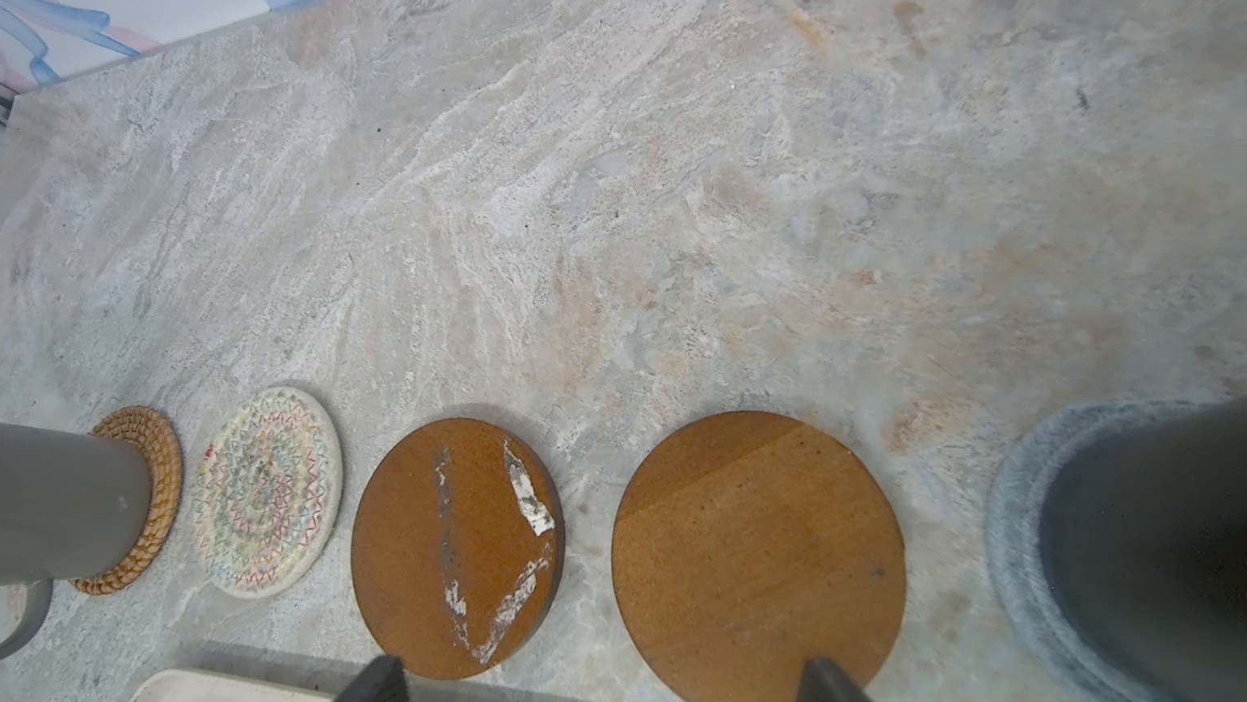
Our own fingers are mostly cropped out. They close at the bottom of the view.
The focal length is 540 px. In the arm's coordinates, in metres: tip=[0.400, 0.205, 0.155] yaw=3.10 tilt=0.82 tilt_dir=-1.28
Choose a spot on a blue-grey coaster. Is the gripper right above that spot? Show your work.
Blue-grey coaster: pixel (1124, 698)
Going straight down, the gripper lands at: (701, 613)
Error right in the picture ≈ 0.131 m
Error up in the picture ≈ -0.021 m
Picture right, in the arm's axes = (cos(yaw), sin(yaw)) = (cos(3.10), sin(3.10)) = (-0.999, 0.042)
Picture up, in the arm's axes = (-sin(yaw), cos(yaw)) = (-0.042, -0.999)
Move = error right × picture right + error up × picture up = 0.131 × (-0.999, 0.042) + (-0.021) × (-0.042, -0.999) = (-0.130, 0.026) m
Target = tip + move = (0.400, 0.205) + (-0.130, 0.026) = (0.270, 0.231) m
Length of the move = √((-0.130)² + 0.026²) = 0.133 m
Lined up (within 0.02 m)? 0.133 ≥ 0.02, so no
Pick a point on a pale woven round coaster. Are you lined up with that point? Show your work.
Pale woven round coaster: pixel (267, 489)
Going straight down, the gripper lands at: (701, 613)
Error right in the picture ≈ -0.232 m
Error up in the picture ≈ 0.052 m
Picture right, in the arm's axes = (cos(yaw), sin(yaw)) = (cos(3.10), sin(3.10)) = (-0.999, 0.042)
Picture up, in the arm's axes = (-sin(yaw), cos(yaw)) = (-0.042, -0.999)
Move = error right × picture right + error up × picture up = -0.232 × (-0.999, 0.042) + 0.052 × (-0.042, -0.999) = (0.230, -0.062) m
Target = tip + move = (0.400, 0.205) + (0.230, -0.062) = (0.630, 0.143) m
Length of the move = √(0.230² + (-0.062)²) = 0.238 m
Lined up (within 0.02 m)? 0.238 ≥ 0.02, so no
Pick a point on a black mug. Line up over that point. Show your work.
Black mug: pixel (1232, 523)
Going straight down, the gripper lands at: (701, 613)
Error right in the picture ≈ 0.117 m
Error up in the picture ≈ 0.026 m
Picture right, in the arm's axes = (cos(yaw), sin(yaw)) = (cos(3.10), sin(3.10)) = (-0.999, 0.042)
Picture up, in the arm's axes = (-sin(yaw), cos(yaw)) = (-0.042, -0.999)
Move = error right × picture right + error up × picture up = 0.117 × (-0.999, 0.042) + 0.026 × (-0.042, -0.999) = (-0.118, -0.021) m
Target = tip + move = (0.400, 0.205) + (-0.118, -0.021) = (0.282, 0.184) m
Length of the move = √((-0.118)² + (-0.021)²) = 0.120 m
Already lined up (within 0.02 m)? 0.120 ≥ 0.02, so no
